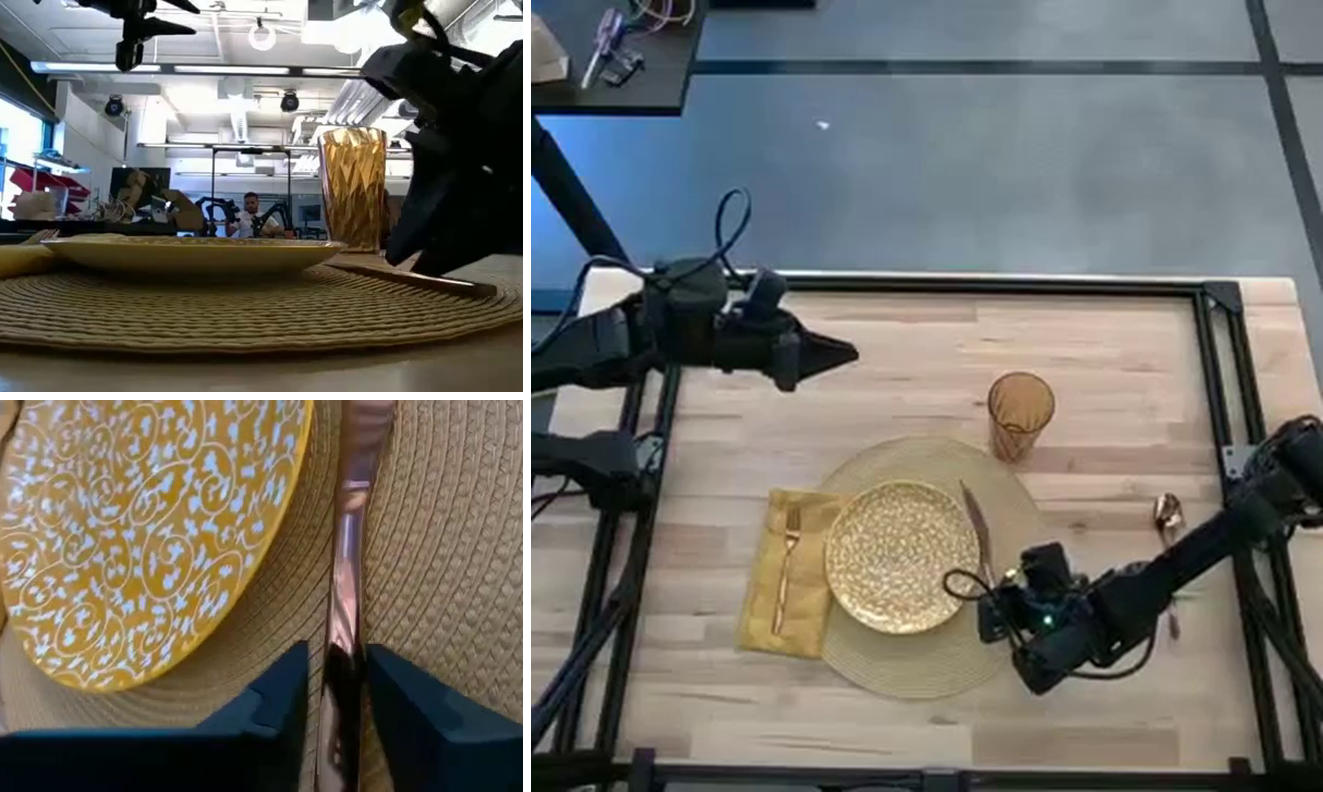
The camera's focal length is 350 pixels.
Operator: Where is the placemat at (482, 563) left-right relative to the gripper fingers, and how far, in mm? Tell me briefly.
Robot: 38 mm to the right or so.
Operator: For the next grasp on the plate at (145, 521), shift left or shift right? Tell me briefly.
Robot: Left, I think.
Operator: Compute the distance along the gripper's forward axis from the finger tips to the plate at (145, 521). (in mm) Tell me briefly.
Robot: Around 69 mm forward.
